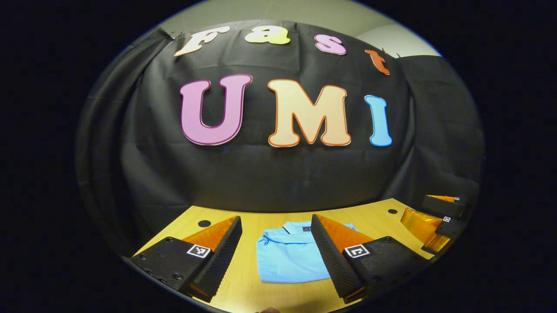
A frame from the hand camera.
As far as I can tell, pixel (226, 101) is 43.8 cm from the camera.
The distance between the lens and the light blue polo shirt at (289, 258) is 26.6 cm.
From the lens, pixel (249, 75) is about 42.8 cm away.
The light blue polo shirt at (289, 258) and pixel (340, 228) sit about 27.5 cm from each other.
Pixel (328, 71) is at a depth of 48.5 cm.
